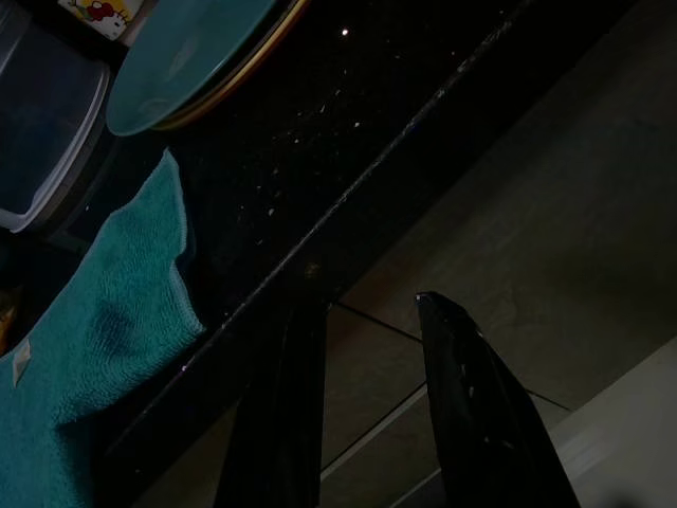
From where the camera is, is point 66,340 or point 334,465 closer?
point 66,340

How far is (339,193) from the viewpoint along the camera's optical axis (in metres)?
0.16

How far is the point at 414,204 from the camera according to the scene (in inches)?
6.87

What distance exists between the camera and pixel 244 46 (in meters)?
0.22

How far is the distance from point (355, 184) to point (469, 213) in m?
0.10

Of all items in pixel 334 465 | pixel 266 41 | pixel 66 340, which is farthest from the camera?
pixel 334 465

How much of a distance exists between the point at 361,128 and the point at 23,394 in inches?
10.12

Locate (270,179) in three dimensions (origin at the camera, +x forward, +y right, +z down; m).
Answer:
(0.194, -0.030, -0.030)

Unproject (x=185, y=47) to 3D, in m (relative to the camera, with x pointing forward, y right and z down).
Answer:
(0.318, -0.110, -0.145)

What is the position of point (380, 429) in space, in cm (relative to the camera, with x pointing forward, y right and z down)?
(39.8, 4.2, 17.2)

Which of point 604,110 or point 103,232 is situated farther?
point 103,232

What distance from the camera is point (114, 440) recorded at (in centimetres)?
19.5

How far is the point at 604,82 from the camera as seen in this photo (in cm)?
20.4

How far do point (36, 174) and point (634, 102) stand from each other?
0.51m

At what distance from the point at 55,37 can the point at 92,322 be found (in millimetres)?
398

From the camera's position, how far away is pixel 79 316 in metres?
0.25

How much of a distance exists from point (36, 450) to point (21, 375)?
102 millimetres

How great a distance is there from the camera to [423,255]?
0.776 ft

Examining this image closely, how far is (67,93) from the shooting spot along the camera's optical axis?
453 millimetres

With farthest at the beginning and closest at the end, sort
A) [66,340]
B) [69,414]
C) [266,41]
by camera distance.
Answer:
[66,340] → [266,41] → [69,414]

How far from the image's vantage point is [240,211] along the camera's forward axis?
0.20 m

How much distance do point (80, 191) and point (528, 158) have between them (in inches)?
16.41

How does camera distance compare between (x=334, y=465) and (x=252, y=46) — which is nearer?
(x=252, y=46)
